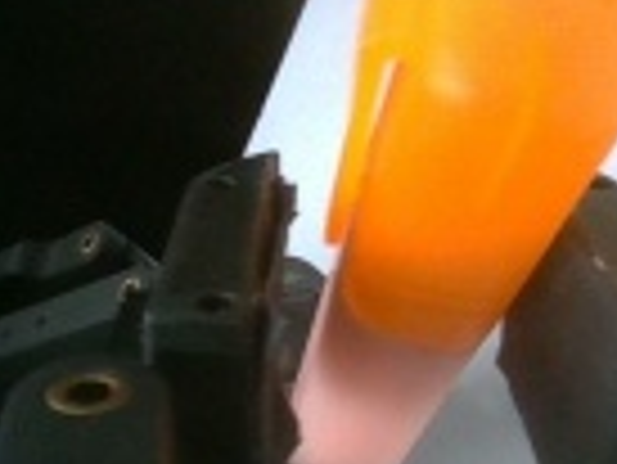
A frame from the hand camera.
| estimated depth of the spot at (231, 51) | 105.7 centimeters |
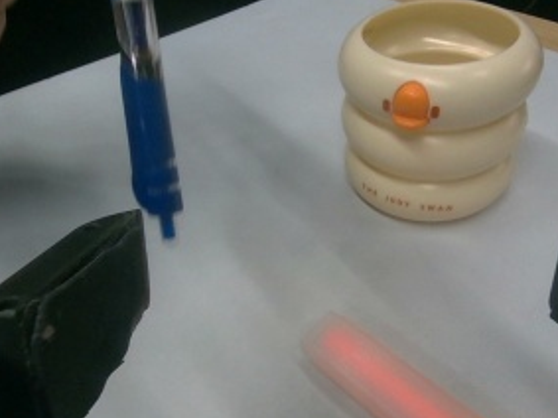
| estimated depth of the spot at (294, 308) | 22.7 centimeters |
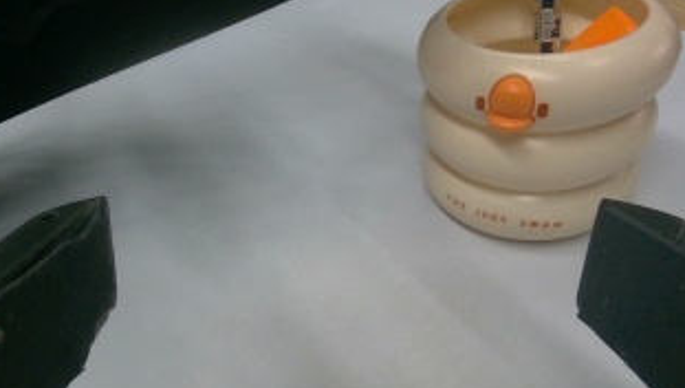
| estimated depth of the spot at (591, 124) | 19.4 centimeters |
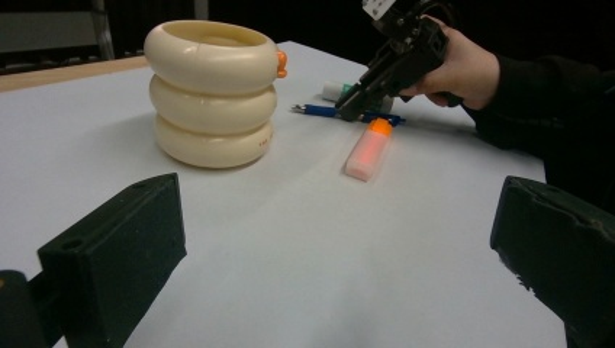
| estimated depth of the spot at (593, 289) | 6.1 centimeters |
